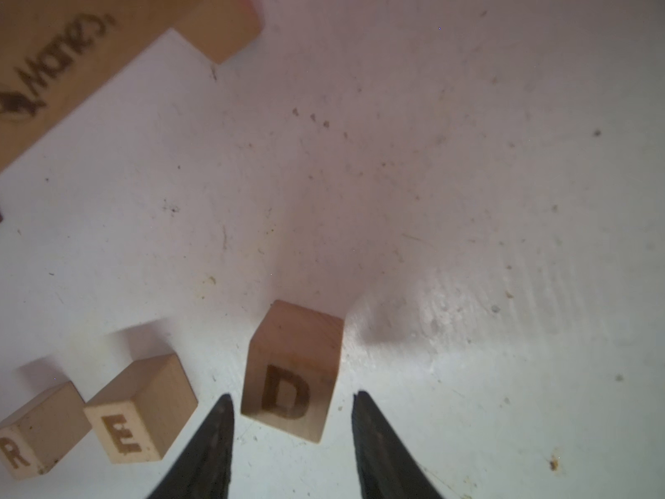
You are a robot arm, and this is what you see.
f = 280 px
If we only count the gripper's forward direction, how far is the small light-wood cube at (139, 411) from the fingertips? roughly 1.3 cm
How far must the fingertips go to be at the light-wood letter block at (34, 437)? roughly 15.5 cm
For alignment with the small light-wood cube at (139, 411), would you move the gripper left or right? left
wrist view, fingers at the small light-wood cube at (139, 411), up or down? down
